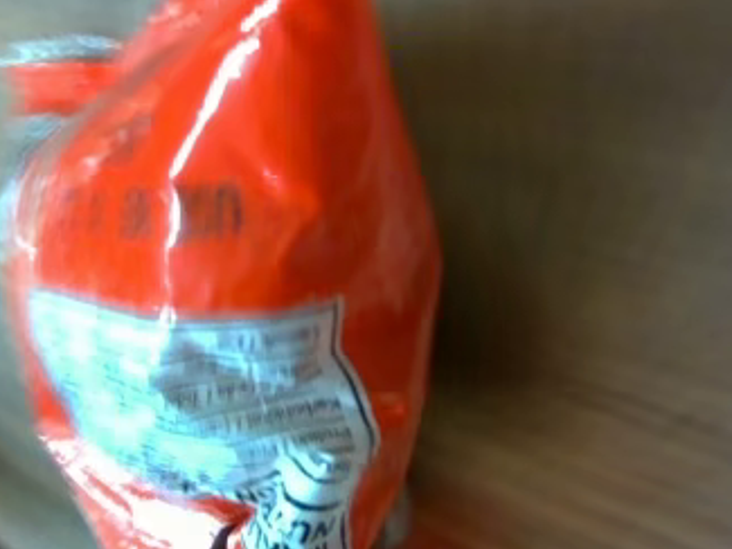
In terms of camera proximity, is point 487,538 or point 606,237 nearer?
point 606,237

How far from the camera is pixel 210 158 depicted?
2.83 inches

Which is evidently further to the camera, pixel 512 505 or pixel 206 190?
pixel 512 505

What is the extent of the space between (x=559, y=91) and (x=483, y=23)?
0.01 metres

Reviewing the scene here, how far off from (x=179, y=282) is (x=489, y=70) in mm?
48

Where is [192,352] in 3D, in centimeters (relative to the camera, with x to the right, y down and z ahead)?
(-1.8, 0.8, 7.4)

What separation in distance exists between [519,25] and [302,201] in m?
0.04

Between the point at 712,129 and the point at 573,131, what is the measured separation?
15 mm

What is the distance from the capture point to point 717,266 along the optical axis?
0.306ft

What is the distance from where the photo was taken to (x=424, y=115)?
0.10m

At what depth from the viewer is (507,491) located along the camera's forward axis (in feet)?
0.43

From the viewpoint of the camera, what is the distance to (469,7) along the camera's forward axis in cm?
9.1

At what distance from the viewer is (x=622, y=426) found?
0.369ft

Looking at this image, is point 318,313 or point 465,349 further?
point 465,349

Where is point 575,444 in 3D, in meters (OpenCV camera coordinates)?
(0.032, 0.027, 0.118)

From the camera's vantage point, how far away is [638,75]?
0.09 metres

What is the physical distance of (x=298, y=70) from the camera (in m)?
0.07

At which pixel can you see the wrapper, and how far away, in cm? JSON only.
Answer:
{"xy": [291, 523], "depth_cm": 7.3}
